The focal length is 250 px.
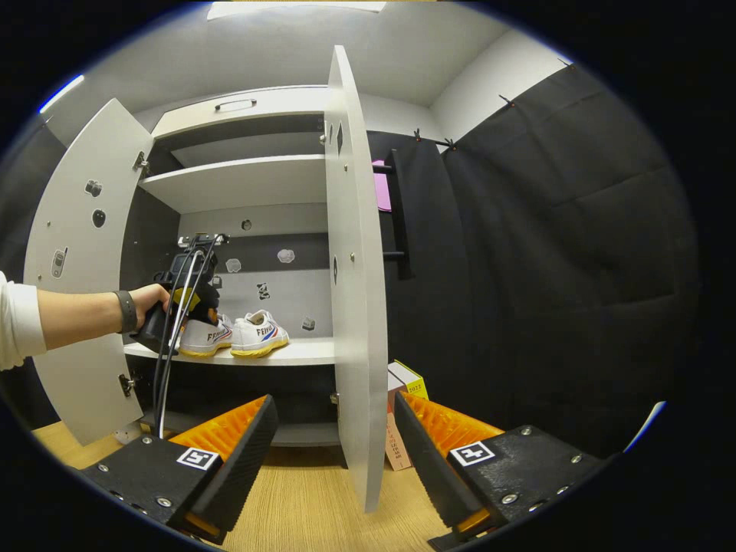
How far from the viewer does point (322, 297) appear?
697 mm

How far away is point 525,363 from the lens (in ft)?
2.296

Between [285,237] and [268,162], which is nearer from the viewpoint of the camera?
[268,162]

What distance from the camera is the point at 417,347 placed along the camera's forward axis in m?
0.881

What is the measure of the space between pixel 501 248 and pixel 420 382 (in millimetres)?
682

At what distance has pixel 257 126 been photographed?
0.478m

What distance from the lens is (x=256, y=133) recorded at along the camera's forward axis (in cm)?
51.2

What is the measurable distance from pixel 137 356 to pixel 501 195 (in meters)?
1.317

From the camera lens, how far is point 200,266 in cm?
31.9

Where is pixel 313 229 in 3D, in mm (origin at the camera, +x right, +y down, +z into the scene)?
(-163, -161, 717)

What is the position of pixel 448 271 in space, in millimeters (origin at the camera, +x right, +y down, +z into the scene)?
(329, -20, 954)

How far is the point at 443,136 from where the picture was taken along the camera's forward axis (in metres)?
1.714

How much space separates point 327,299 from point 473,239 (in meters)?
0.691

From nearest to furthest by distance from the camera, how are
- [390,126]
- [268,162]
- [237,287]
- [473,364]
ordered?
[268,162] < [237,287] < [473,364] < [390,126]

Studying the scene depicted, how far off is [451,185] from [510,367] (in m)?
0.920

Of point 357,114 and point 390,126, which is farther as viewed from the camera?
point 390,126

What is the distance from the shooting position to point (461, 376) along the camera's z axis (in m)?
0.893
